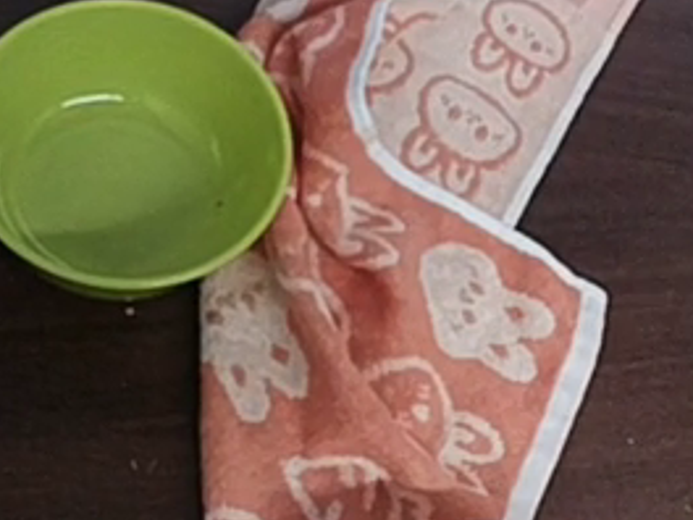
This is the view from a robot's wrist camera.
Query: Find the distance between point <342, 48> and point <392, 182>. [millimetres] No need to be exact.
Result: 58
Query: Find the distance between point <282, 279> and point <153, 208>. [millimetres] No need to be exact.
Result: 54
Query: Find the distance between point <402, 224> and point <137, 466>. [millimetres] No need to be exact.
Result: 139
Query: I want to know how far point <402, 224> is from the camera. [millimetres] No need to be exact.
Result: 349
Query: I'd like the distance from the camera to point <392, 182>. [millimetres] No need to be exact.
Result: 357
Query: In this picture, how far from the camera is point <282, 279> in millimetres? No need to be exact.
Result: 310
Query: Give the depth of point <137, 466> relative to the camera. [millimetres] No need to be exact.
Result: 289
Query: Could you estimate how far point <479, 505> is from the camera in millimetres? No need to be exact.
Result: 314
